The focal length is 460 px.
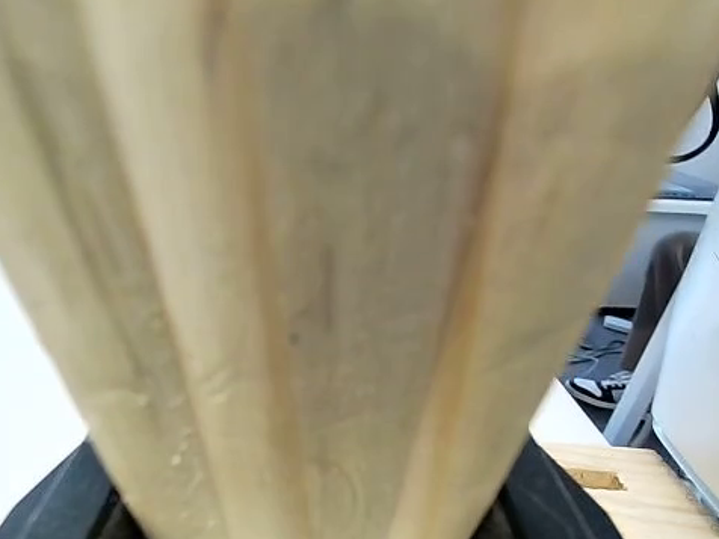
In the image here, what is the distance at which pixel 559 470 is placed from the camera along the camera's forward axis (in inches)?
2.45

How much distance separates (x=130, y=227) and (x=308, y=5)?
0.028m

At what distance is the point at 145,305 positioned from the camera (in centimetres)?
5.0

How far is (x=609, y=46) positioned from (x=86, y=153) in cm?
5.4

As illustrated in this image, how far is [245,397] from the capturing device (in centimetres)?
5.1

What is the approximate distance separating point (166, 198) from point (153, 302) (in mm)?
12

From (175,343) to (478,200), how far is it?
3.6 centimetres

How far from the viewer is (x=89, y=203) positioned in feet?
0.158

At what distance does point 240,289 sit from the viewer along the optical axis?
4.9 cm

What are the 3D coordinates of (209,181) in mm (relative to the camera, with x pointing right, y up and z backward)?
(-15, 9, -47)

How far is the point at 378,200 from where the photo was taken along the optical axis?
0.048 metres

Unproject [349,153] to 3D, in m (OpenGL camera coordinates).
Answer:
(-0.001, 0.011, -0.047)

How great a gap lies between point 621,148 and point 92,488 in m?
0.074

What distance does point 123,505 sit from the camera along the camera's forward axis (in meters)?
0.052

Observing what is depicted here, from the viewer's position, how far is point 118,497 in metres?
0.052

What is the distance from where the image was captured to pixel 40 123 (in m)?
0.047

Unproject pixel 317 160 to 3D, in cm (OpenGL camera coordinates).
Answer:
(-0.4, 1.1, -4.7)
